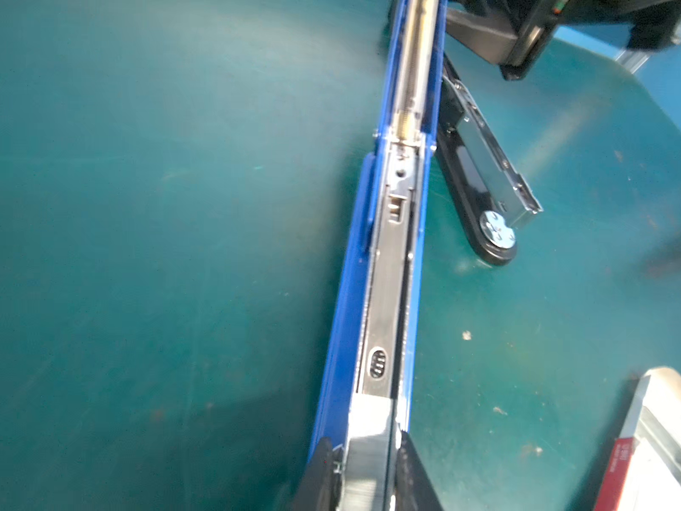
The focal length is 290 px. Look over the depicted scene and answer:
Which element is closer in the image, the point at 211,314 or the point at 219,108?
the point at 211,314

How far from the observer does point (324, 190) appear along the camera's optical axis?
17.5 cm

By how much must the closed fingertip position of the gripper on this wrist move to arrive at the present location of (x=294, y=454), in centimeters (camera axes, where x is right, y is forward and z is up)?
(-2.4, 1.7, -1.5)

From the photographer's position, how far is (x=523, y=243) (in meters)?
0.204

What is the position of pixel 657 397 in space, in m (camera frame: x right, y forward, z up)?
(0.200, 0.159, -0.083)

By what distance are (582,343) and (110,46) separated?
1.104 feet

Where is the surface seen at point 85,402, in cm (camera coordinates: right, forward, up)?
(-8.6, 10.1, -4.7)

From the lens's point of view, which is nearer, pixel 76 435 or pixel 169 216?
pixel 76 435

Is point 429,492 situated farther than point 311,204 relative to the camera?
No

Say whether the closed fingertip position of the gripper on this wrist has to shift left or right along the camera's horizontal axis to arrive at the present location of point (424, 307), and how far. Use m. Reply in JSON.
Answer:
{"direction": "right", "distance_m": 0.040}

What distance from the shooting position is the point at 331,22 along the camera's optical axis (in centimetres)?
27.6

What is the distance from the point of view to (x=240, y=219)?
15.0cm

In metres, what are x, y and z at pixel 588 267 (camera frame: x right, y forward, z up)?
(0.198, 0.212, -0.009)

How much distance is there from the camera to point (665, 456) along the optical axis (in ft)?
0.468

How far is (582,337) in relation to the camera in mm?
175

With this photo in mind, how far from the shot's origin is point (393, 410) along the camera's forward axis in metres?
0.076

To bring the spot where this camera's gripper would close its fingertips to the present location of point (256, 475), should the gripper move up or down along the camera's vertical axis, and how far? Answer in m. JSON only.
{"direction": "down", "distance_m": 0.018}

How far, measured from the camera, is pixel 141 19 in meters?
0.204

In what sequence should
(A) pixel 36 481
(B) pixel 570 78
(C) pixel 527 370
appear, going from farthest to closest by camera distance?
(B) pixel 570 78, (C) pixel 527 370, (A) pixel 36 481

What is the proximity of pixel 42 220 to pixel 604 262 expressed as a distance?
0.353m

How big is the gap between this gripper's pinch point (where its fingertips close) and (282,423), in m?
0.036

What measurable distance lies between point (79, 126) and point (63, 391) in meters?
0.118

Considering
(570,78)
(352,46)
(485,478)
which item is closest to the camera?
(485,478)

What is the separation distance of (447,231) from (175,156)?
0.163 m

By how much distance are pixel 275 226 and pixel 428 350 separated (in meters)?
0.100

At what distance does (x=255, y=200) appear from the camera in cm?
15.8

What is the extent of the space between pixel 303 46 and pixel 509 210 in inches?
7.91
